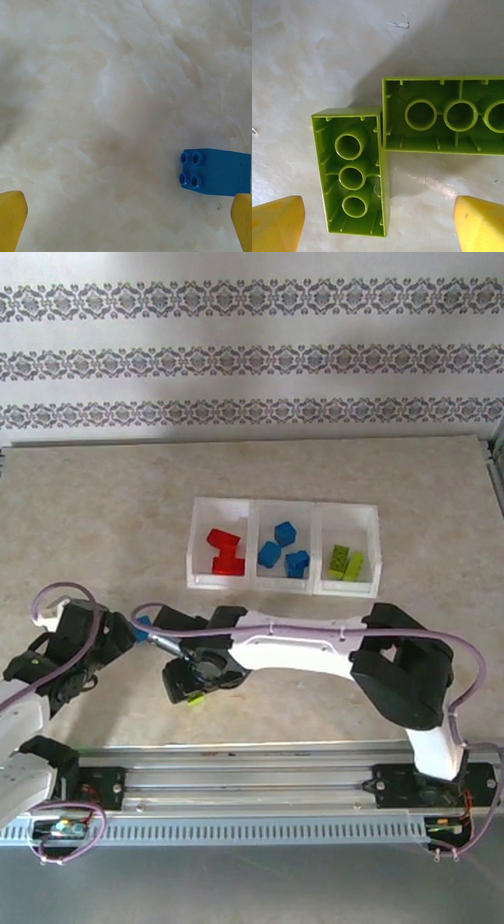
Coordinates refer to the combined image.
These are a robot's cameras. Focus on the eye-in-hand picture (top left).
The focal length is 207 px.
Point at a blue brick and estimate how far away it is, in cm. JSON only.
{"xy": [217, 171], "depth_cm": 14.3}
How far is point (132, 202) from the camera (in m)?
0.156
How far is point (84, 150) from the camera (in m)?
0.151
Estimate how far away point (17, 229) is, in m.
0.087
